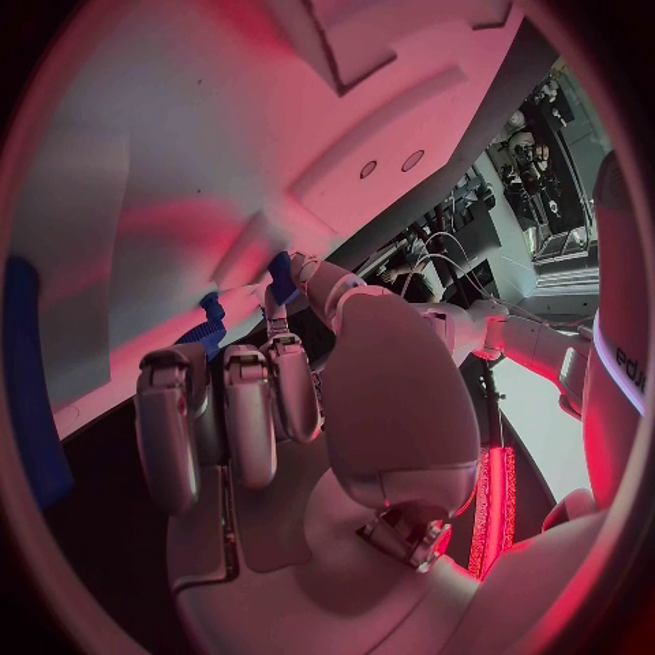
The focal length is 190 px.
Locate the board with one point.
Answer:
(164, 164)

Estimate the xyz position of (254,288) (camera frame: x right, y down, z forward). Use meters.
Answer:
(-0.065, -0.030, 0.167)

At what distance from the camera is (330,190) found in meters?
0.09

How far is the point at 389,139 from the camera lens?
0.07 m

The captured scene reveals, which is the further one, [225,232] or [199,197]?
[225,232]

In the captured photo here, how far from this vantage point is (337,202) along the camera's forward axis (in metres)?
0.11

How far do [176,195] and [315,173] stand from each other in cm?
6.3

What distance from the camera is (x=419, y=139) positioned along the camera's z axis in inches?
3.37

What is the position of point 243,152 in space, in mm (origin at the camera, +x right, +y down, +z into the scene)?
(-27, -48, 49)

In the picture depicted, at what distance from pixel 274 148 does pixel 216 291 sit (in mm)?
93

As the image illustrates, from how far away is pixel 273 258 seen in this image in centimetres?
12.3

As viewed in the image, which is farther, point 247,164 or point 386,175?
point 386,175

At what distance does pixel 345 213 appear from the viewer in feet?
0.44

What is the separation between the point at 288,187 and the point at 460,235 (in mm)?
1421

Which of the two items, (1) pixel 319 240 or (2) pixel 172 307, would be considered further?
(1) pixel 319 240

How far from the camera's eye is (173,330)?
11.3 cm

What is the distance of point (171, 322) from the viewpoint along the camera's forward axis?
102 millimetres

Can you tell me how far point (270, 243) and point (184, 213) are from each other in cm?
5.7
